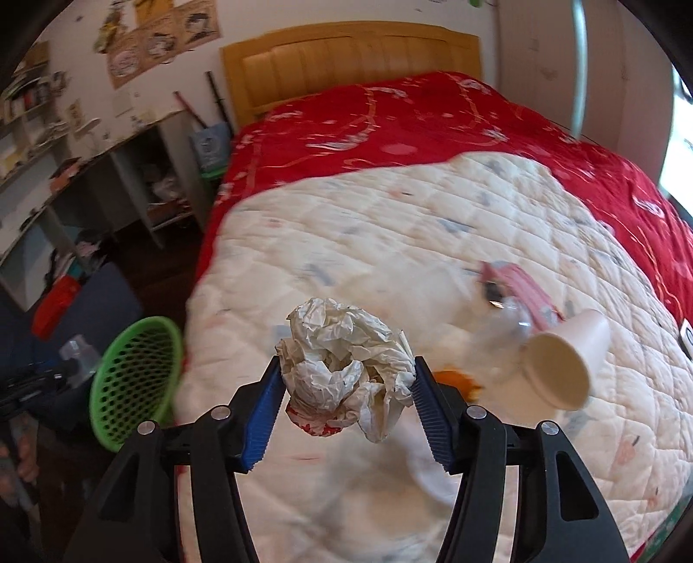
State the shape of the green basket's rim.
Round
Is the surface at <372, 472> nearer to the point the photo was taken from than the quilt seen at <390, 225>? (yes/no)
yes
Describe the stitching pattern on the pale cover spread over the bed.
The pale cover is quilted with a diamond-like stitched pattern.
What's the camera's distance to the crumpled paper wad seen at <342, 368> (centimeters)? A rough figure will do. Reply in plain English.
The depth of the crumpled paper wad seen at <342, 368> is 11 centimeters.
What's the depth to the surface at <563, 342> (centimeters)? A rough figure will do. Reply in plain English.
Relative to the camera, the surface at <563, 342> sits at a depth of 15 centimeters.
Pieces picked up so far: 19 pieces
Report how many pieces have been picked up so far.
So far, 19 pieces have been picked up.
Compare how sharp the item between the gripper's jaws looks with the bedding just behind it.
The item between the jaws looks sharp, while the bedding just behind it is blurred.
